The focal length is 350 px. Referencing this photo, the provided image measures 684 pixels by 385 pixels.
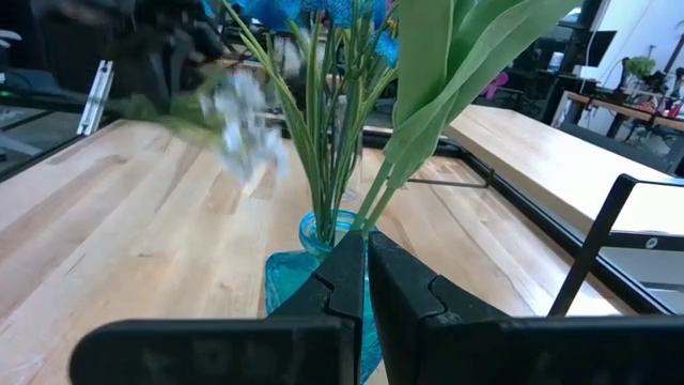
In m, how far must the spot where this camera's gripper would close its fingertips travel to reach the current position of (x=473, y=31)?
0.077

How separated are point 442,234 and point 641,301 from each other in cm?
22.0

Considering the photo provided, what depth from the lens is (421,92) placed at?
121mm

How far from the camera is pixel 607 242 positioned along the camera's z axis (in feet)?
0.669

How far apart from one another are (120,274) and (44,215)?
5.54 inches

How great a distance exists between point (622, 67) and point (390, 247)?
4268 millimetres

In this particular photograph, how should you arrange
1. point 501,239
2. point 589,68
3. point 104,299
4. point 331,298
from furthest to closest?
point 589,68 > point 501,239 > point 104,299 > point 331,298

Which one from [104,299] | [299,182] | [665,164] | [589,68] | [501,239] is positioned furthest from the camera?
[589,68]

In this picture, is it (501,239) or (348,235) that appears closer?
(348,235)

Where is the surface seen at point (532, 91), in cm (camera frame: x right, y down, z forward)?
(213.3, -109.1, 381.1)

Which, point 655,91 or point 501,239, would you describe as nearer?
point 501,239

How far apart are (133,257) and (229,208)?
13.2cm

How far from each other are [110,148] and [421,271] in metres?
0.614

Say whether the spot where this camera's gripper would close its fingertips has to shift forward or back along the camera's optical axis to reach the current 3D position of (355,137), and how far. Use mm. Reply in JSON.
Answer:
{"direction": "forward", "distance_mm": 68}

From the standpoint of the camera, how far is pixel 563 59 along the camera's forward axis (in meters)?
3.656

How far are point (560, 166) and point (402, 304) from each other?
319 millimetres

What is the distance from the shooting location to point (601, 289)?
40.6 cm

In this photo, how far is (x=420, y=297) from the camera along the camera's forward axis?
0.210ft

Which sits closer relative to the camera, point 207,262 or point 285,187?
point 207,262

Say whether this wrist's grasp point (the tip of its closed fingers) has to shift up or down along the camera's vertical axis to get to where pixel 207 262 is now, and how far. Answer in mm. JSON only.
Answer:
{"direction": "down", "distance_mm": 53}

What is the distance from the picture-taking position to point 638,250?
22.0 cm

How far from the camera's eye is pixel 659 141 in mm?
2892

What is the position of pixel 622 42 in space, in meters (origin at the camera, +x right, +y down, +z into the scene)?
(2.870, -1.499, 3.484)

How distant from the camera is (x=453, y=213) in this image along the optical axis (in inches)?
20.98

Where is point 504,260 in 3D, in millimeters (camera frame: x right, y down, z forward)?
(206, 88, 432)

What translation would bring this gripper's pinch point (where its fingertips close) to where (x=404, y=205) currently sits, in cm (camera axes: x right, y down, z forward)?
(8.7, 0.5, 42.0)

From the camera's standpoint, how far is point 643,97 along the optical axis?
2.970 m
